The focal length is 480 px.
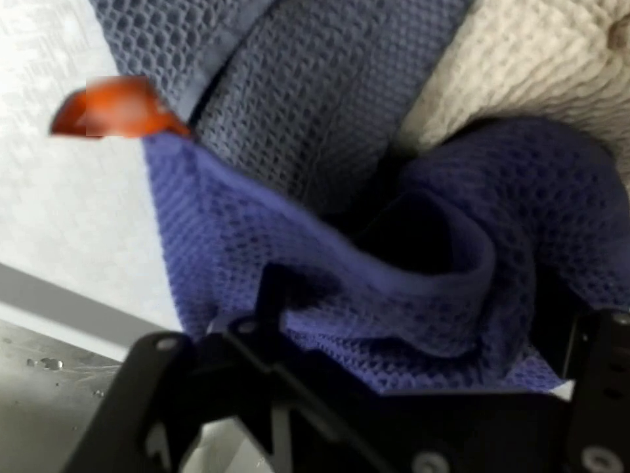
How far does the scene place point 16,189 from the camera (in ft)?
0.663

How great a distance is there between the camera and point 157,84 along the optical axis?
15.5 cm

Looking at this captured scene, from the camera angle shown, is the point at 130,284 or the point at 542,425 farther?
the point at 130,284

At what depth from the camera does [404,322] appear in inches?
4.87

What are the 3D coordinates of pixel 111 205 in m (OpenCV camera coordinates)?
(-0.089, -0.014, 0.209)

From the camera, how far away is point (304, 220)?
12.4 centimetres

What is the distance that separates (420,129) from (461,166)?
0.018 m

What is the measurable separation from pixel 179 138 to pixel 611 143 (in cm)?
12.6

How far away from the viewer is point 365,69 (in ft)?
0.443

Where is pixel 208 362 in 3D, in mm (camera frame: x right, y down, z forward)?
(-24, 29, 110)

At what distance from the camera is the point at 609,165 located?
0.138 m

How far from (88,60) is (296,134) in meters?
0.084

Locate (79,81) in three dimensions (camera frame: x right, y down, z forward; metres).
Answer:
(-0.086, -0.056, 0.173)

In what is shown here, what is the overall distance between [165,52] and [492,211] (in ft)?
0.360

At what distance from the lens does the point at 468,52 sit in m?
0.123

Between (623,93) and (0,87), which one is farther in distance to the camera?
(0,87)

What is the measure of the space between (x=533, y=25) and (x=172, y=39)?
0.337 feet

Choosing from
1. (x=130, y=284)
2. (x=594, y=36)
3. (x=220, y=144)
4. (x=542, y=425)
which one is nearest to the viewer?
(x=542, y=425)

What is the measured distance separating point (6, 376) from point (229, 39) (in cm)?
50.6

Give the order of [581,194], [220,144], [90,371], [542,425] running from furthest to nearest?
[90,371], [220,144], [581,194], [542,425]

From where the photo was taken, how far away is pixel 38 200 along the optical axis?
0.677ft

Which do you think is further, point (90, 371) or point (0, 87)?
point (90, 371)

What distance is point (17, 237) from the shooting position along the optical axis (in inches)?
8.61
